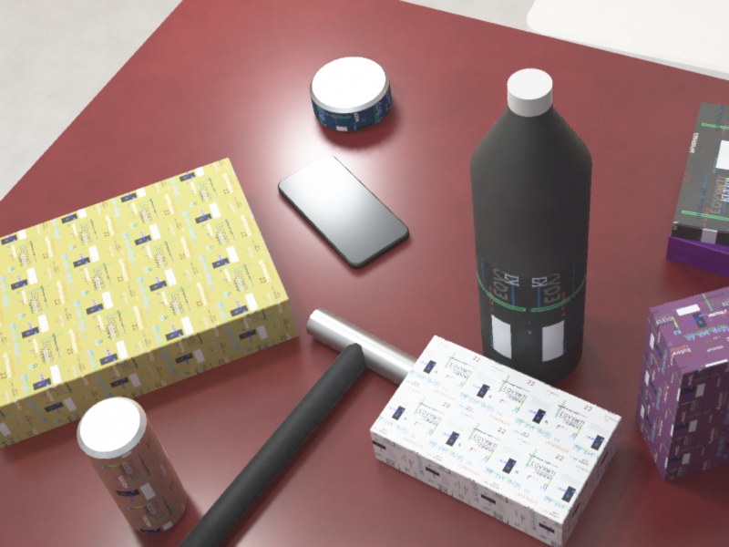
What's the range from the camera to the can @ column 351, row 94 (millimetres)? 1183 millimeters
What's the range from the camera to the hammer @ column 302, row 419 (millimetres)? 958 millimeters
What's the range from the camera to the bottle @ column 531, row 233 (millimetres)? 817 millimeters
What's the range from the camera to the spot at pixel column 542, row 417 (millimetres)? 904 millimeters
What's the range from the camera to the spot at pixel column 161, row 29 (millimetres)? 1342 millimeters
What's the range from the camera to the spot at pixel column 324, row 218 (millimetres)? 1116 millimeters
Along the viewing direction, how far away is the spot at pixel column 703, row 242 (millimetres)? 1011 millimeters
What's the camera's distance to the spot at pixel column 139, row 247 (millimetres)? 1057 millimeters
